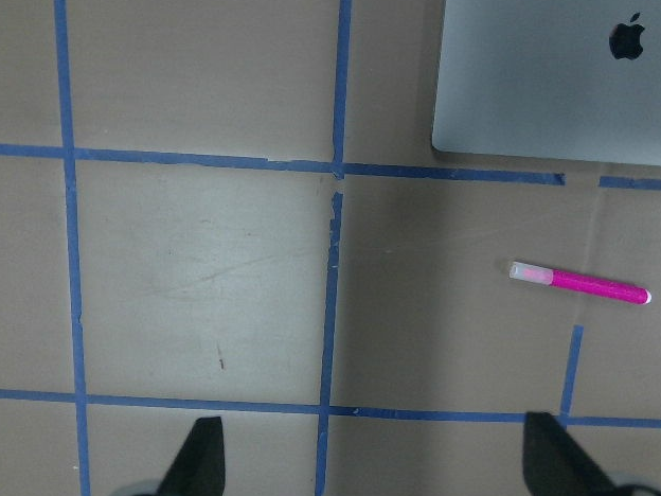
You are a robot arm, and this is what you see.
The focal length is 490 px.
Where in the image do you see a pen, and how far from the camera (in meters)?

(x=578, y=282), 0.452 m

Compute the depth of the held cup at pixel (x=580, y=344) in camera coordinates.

not in view

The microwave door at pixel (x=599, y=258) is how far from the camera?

microwave door not found

